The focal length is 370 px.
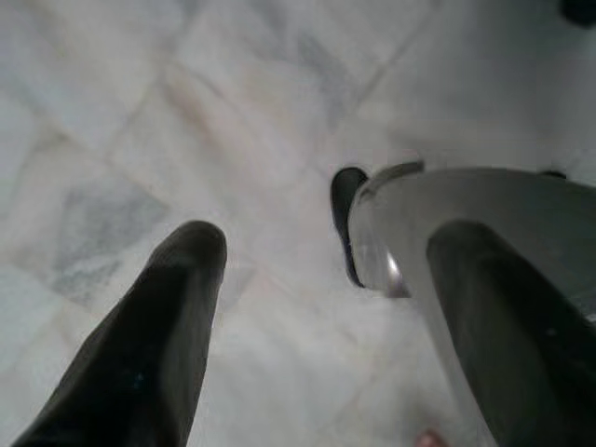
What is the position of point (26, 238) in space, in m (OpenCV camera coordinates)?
(-0.459, 0.017, 0.630)

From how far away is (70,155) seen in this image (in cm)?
60.5

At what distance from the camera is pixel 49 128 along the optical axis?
1.972 feet

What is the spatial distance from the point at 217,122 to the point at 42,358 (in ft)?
1.70

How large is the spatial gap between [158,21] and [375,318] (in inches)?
22.76

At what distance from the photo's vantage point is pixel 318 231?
602 mm

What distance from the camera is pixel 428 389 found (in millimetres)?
629

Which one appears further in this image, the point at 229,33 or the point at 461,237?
the point at 229,33

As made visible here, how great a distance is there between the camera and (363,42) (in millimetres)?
554

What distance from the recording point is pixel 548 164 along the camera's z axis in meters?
0.56

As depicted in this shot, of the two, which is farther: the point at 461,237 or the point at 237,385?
the point at 237,385

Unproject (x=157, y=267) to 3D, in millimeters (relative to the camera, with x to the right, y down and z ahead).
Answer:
(-28, 8, 74)

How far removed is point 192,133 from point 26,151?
0.28m

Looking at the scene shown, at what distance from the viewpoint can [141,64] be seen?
578mm

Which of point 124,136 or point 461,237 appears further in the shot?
point 124,136

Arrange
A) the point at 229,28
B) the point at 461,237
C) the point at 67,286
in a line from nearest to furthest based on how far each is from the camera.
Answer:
the point at 461,237 < the point at 229,28 < the point at 67,286

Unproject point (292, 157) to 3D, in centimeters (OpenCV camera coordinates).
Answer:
(-0.8, -11.0, 58.7)

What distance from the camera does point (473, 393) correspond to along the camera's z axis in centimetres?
9.2

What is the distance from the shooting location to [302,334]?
62.8 cm

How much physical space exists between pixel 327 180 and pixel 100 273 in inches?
16.19

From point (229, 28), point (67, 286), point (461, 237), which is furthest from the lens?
point (67, 286)

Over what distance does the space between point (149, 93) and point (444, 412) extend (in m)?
0.71

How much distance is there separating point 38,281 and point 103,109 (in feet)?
1.04
